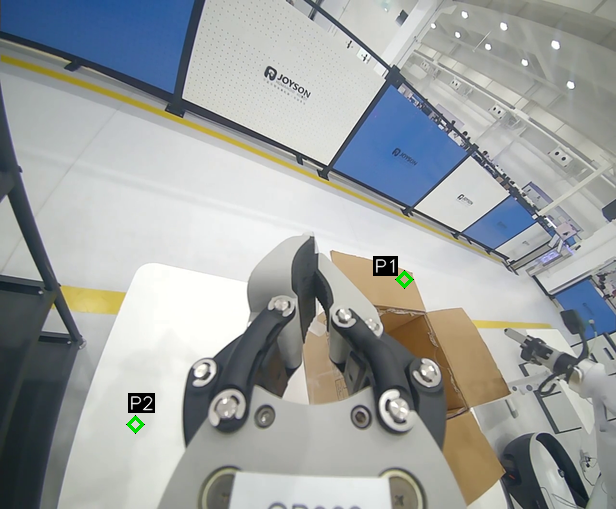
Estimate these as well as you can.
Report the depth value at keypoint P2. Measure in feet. 1.0 ft
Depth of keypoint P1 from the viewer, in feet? 2.1 ft
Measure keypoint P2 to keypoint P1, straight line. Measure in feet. 2.1 ft
